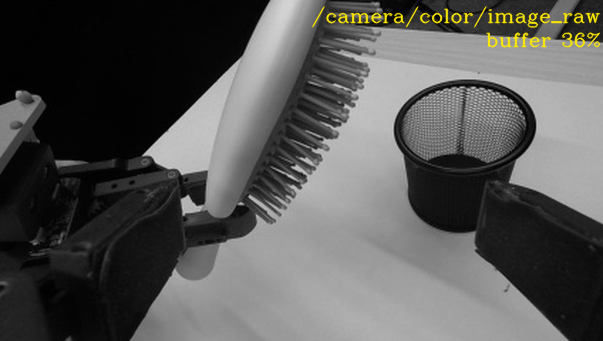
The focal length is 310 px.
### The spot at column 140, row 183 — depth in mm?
184

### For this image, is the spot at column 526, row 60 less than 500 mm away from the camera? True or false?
true

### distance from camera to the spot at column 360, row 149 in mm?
360

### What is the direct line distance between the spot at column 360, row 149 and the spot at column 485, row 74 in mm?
172

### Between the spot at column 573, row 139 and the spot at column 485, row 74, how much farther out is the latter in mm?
80

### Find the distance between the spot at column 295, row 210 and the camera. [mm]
343

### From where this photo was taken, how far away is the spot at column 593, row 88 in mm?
302

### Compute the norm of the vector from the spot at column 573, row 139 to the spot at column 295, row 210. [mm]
273

